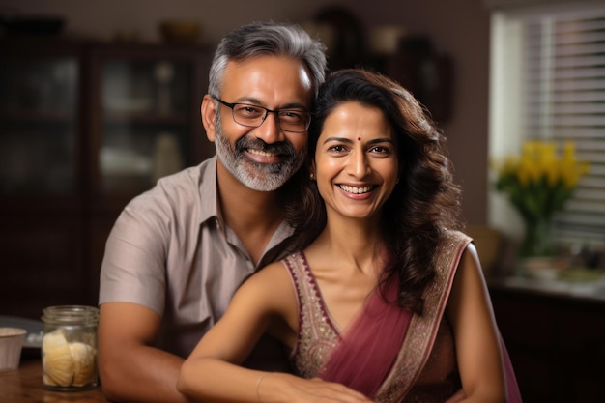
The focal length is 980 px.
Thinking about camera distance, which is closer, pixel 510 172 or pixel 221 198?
pixel 221 198

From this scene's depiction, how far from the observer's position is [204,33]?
18.6 ft

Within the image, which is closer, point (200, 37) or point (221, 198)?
point (221, 198)

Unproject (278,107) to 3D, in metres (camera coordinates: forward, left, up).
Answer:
(2.10, 0.05, 0.20)

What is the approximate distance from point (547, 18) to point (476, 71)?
427 mm

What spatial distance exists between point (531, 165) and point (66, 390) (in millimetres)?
3083

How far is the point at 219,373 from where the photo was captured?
1903mm

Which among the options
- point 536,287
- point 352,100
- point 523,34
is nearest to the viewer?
point 352,100

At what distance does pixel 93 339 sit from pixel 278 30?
80 cm

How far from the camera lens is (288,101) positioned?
6.88ft

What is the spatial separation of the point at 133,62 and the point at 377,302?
365 cm

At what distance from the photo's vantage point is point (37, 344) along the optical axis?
239cm

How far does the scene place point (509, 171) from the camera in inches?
187

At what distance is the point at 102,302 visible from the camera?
2.19 meters

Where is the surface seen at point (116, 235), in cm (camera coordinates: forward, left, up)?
(223, 42, -8)

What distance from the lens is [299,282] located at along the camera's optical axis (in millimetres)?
2078

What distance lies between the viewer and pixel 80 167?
17.3ft

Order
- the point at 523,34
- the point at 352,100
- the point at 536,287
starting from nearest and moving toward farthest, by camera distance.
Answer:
the point at 352,100 → the point at 536,287 → the point at 523,34

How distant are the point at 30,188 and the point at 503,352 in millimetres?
3756

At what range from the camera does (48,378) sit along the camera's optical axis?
2.09 m

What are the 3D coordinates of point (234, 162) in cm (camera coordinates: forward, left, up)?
(217, 15, 9)

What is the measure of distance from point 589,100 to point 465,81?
0.64m

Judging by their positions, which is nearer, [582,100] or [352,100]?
[352,100]
